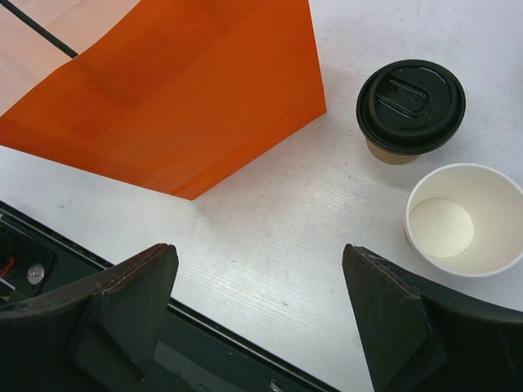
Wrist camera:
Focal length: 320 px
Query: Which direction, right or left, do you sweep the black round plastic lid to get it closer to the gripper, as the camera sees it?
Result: left
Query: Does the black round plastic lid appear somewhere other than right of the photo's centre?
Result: no
